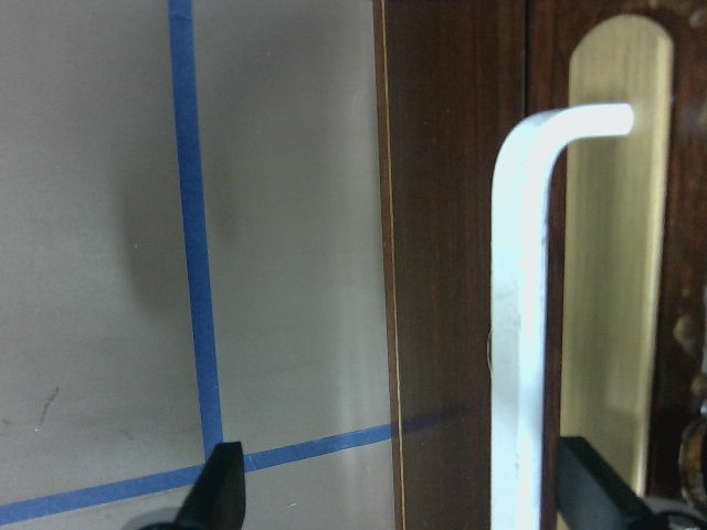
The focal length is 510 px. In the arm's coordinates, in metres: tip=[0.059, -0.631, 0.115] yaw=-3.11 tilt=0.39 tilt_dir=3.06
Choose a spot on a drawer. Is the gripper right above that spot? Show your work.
Drawer: at (687, 166)
Where the gripper would land: (295, 344)
Gap right in the picture ~ 0.048 m
Gap up in the picture ~ 0.085 m
Picture right, in the arm's axes = (cos(yaw), sin(yaw)) = (cos(-3.11), sin(-3.11)) = (-1.000, -0.032)
Picture up, in the arm's axes = (-sin(yaw), cos(yaw)) = (0.032, -1.000)
Move = gap right * picture right + gap up * picture up = 0.048 * (-1.000, -0.032) + 0.085 * (0.032, -1.000) = (-0.045, -0.087) m
New position = tip + move = (0.059, -0.631) + (-0.045, -0.087) = (0.014, -0.718) m
Length of the move = sqrt((-0.045)**2 + (-0.087)**2) = 0.098 m
Lined up (within 0.02 m)? 0.098 >= 0.02, so no
